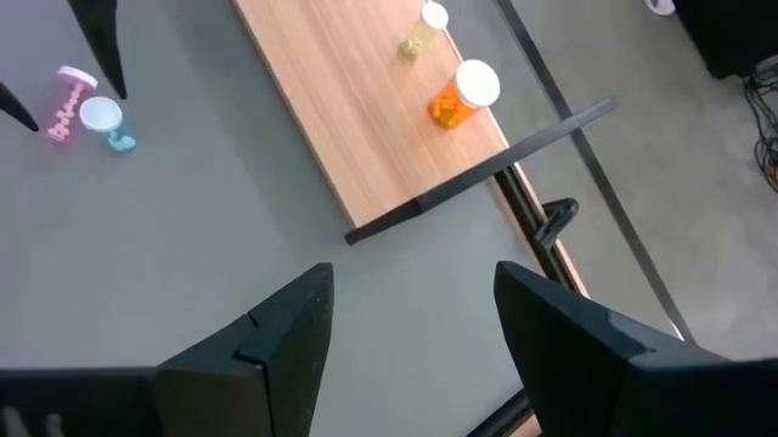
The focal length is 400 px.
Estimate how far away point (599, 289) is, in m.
1.504
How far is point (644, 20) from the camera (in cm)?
189.4
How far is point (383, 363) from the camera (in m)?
0.391
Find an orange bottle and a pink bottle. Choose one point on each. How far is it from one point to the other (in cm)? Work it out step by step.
Orange bottle: at (468, 95), depth ≈ 35.1 cm
Pink bottle: at (77, 85), depth ≈ 34.3 cm
Gap across the image ≈ 34.3 cm
Depth gap = 35.1 - 34.3 = 0.8 cm
Straight-line distance = sqrt(gap across the image^2 + depth gap^2) = sqrt(34.3^2 + 0.8^2) = 34.3 cm
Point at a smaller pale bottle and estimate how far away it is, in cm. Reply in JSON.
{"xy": [439, 18], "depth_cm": 36.1}
